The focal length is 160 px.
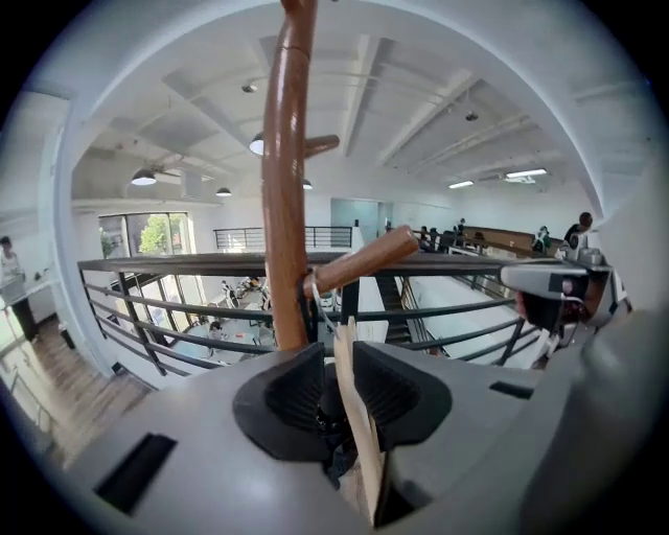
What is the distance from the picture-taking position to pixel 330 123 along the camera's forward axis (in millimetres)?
3228

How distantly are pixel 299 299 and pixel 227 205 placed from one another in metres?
6.998

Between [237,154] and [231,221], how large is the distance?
104.42 inches

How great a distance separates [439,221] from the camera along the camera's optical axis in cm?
574.7

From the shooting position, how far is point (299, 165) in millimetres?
101

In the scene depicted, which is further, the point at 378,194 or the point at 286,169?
the point at 378,194

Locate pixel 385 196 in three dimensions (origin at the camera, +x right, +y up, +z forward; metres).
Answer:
(1.852, 2.627, 5.549)

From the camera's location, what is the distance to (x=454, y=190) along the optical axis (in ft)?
17.519

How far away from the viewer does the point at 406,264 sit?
1.708 ft

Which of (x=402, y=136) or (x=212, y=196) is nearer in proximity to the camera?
(x=402, y=136)

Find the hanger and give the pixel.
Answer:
(359,428)

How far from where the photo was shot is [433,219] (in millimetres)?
5752

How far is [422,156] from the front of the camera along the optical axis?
13.313 feet

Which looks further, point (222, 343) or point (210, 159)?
point (210, 159)

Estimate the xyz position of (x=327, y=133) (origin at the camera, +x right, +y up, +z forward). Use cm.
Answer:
(-23.6, 371.9, 363.4)

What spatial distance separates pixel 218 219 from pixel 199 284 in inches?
105.02

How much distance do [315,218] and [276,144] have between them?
19.563 ft

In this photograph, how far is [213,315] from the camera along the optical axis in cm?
55.6
